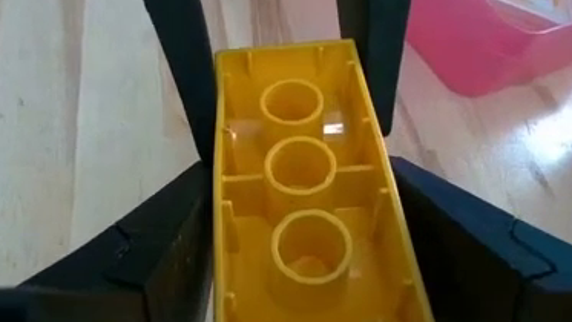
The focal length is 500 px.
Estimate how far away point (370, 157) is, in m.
0.095
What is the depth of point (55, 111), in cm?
25.9
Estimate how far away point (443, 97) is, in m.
0.319
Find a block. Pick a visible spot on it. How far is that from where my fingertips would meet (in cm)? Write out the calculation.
Where the fingertips would meet: at (309, 189), depth ~ 10.9 cm
Block: at (301, 197), depth ~ 8.9 cm
Forward = object depth - fingertip depth = 8.9 - 10.9 = -2.0 cm
Right of the fingertips ~ -0.3 cm
Down from the fingertips ~ -0.2 cm
Distance = sqrt(forward**2 + right**2 + down**2) = sqrt((-2.0)**2 + (-0.3)**2 + (-0.2)**2) = 2.0 cm
